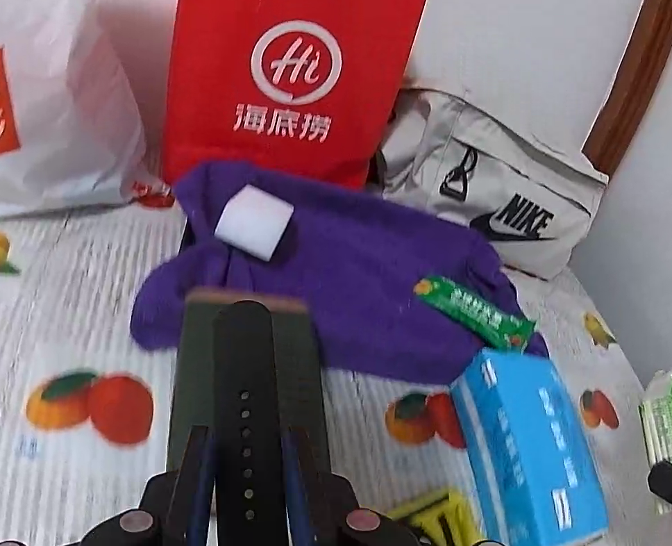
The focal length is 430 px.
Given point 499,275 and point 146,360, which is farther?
point 499,275

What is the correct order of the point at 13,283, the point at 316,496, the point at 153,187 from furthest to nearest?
1. the point at 153,187
2. the point at 13,283
3. the point at 316,496

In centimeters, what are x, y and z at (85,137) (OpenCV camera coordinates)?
(-19.4, -11.7, 28.9)

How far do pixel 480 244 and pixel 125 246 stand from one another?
1.265ft

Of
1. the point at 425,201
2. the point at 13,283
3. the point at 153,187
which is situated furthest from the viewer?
the point at 425,201

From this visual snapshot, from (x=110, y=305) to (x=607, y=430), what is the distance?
1.683 feet

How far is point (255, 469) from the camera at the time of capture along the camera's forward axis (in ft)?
0.350

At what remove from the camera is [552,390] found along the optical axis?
29.8 cm

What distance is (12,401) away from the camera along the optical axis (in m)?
0.200

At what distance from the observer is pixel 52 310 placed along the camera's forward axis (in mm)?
260

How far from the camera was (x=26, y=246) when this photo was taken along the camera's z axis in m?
0.294

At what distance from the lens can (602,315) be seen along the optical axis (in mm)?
700

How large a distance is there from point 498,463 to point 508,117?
37.2 centimetres

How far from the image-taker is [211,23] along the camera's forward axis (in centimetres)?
32.1

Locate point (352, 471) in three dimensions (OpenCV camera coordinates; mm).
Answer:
(15, 127, 257)

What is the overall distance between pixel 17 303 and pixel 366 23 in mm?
389

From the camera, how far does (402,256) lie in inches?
17.88

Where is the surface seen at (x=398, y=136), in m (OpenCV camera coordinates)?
(0.078, -0.159, 0.479)

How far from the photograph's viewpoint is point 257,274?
0.354 meters

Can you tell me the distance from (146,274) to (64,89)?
163 millimetres

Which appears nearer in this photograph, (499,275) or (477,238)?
(499,275)

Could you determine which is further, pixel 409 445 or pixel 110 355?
pixel 409 445

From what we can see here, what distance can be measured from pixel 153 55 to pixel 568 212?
551 mm
